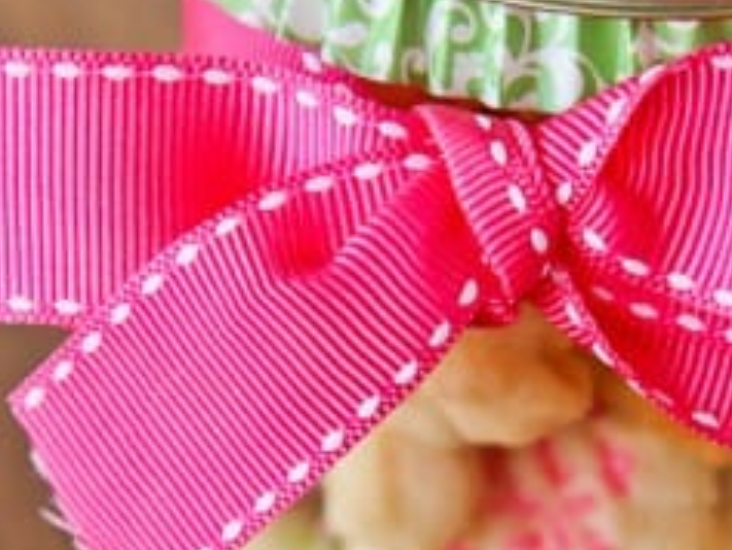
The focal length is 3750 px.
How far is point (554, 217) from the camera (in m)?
0.341
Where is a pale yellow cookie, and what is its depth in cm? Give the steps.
Location: (511, 381)
Edge pixels: (424, 393), (588, 369)
Size in pixels = sqrt((588 - 424)^2 + (393 - 369)^2) = 166 px
Real size: about 1.6 cm
Depth = focal length * real size / size in pixels = 3750 * 1.6 / 166 = 36.1 cm
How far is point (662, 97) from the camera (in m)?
0.335
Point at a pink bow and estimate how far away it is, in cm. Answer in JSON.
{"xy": [588, 211], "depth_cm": 33.9}
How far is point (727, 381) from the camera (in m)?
0.348
